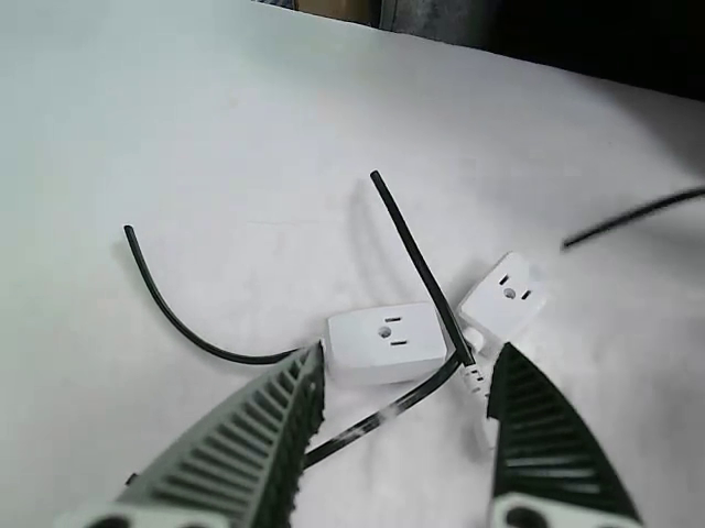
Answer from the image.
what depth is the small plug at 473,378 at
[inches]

The distance between the lens and the small plug at 473,378 is 7.8 in.

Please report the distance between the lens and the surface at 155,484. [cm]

From the viewpoint of this photo, the surface at 155,484 is 8.2 cm away.

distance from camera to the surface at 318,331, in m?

The depth of the surface at 318,331 is 0.216 m.

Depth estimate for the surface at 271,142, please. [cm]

Relative to the camera, the surface at 271,142 sits at a depth of 28.0 cm.

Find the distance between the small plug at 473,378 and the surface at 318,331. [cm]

The estimated distance from the surface at 318,331 to the small plug at 473,378 is 6.6 cm.

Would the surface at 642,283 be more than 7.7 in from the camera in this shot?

yes

